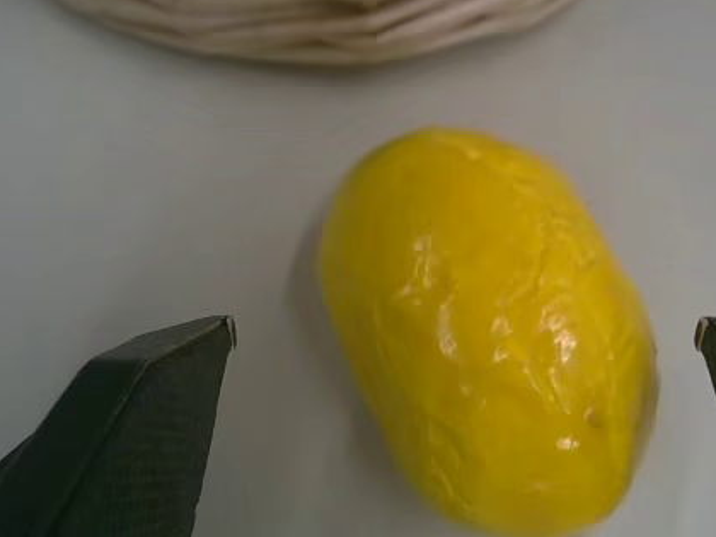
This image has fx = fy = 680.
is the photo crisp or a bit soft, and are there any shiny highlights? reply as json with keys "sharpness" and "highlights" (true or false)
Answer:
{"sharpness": "a bit soft", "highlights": true}
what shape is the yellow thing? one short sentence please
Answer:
it's a lumpy, rounded oval.
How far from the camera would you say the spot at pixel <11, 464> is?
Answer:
Approximately 0.06m.
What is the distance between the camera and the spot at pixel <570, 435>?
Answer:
About 0.09m from the camera.
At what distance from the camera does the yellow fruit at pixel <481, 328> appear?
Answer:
I'd say 0.09m.
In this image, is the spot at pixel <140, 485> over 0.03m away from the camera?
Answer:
yes
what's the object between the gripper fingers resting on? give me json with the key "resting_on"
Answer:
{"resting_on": "a plain pale grey or white surface"}
